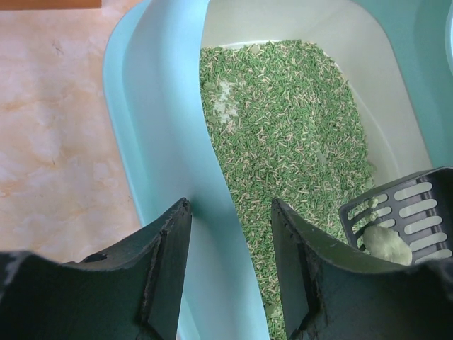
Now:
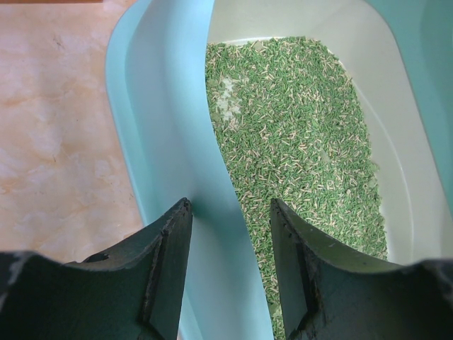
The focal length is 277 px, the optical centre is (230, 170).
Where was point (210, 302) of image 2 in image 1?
[206, 301]
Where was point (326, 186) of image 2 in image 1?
[323, 187]
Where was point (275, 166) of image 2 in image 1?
[272, 167]
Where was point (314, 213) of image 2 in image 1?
[311, 214]
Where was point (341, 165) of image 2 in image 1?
[338, 166]
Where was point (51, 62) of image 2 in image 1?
[50, 67]
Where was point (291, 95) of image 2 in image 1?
[287, 97]
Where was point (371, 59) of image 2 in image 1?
[366, 61]
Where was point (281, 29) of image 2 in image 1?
[277, 32]
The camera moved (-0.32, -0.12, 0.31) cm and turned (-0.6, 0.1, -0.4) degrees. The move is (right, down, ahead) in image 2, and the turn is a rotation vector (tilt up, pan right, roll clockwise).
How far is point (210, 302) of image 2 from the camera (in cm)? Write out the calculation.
In image 1: (206, 301)
Lens distortion: small
Without the rotation = (206, 301) rotated by (0.6, -0.1, 0.4) degrees = (205, 297)
Disparity in x = 205 − 210 = -5 px, too small to triangulate
Estimated depth ≈ 16.4 cm
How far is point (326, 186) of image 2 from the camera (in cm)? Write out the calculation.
In image 1: (323, 187)
Lens distortion: small
Without the rotation = (323, 187) rotated by (0.6, -0.1, 0.4) degrees = (322, 185)
Disparity in x = 322 − 326 = -4 px, too small to triangulate
Estimated depth ≈ 33.9 cm
